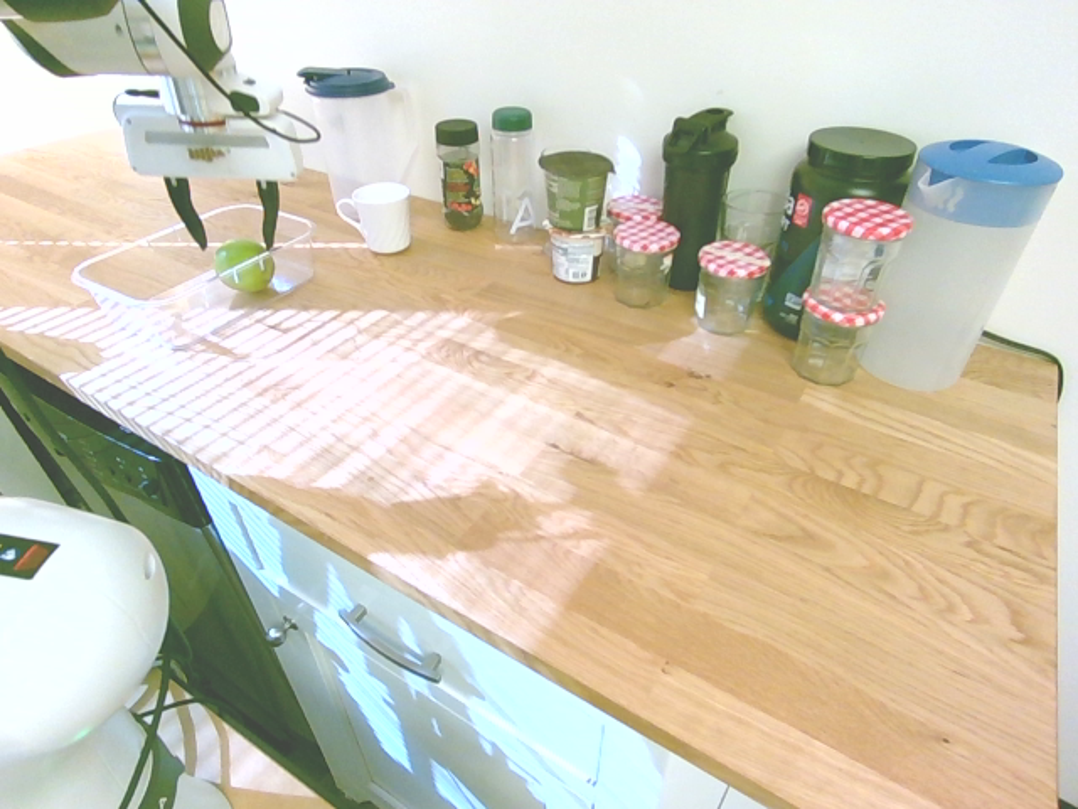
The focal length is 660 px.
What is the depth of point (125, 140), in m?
0.778
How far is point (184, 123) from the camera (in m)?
0.760
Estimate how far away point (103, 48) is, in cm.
61.6
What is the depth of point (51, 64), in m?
0.622
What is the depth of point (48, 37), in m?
0.595
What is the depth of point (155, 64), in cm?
63.9
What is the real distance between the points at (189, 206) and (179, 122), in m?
0.107
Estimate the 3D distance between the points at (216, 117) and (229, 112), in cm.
2.5
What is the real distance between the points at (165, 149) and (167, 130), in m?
0.022
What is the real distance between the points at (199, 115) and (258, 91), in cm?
7.0
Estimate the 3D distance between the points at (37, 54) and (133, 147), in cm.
17.5
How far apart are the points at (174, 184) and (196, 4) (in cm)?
25.5
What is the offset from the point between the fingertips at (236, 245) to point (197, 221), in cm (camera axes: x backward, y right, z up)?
2.4, -3.9, 2.5
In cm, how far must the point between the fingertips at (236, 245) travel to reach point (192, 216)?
6.0
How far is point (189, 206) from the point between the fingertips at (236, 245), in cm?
7.0
